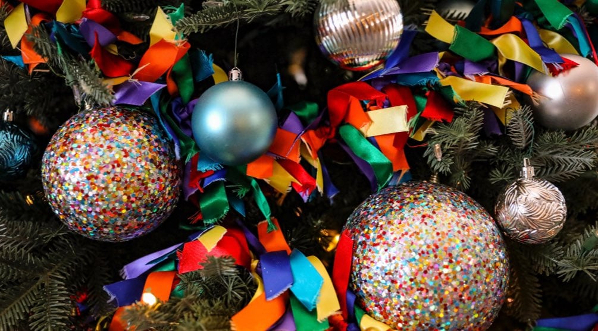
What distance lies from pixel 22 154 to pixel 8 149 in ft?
0.07

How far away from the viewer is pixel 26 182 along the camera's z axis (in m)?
0.68

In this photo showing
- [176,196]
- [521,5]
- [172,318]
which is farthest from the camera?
[521,5]

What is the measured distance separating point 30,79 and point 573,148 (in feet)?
2.64

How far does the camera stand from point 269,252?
640mm

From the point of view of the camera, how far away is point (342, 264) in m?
0.62

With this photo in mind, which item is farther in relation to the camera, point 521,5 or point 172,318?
point 521,5

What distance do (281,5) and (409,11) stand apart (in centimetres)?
24

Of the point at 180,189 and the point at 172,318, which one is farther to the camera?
the point at 180,189

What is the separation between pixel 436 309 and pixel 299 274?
18 cm

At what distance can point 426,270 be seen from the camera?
0.56 m

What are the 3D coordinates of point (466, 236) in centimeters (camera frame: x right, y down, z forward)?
(22, 9, 58)

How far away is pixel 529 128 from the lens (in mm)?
676

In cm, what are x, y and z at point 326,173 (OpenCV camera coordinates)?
(4, 1, 70)

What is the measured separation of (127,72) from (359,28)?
1.04ft

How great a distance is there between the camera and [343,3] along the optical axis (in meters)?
0.57

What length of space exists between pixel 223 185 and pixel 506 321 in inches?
22.3

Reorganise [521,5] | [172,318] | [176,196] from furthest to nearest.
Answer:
[521,5] > [176,196] > [172,318]

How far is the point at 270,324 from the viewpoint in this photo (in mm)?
572

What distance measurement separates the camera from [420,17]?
28.6 inches

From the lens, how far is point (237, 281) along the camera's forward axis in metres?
0.60

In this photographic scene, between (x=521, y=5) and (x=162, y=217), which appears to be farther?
(x=521, y=5)

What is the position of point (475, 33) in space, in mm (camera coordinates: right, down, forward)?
(266, -199, 676)
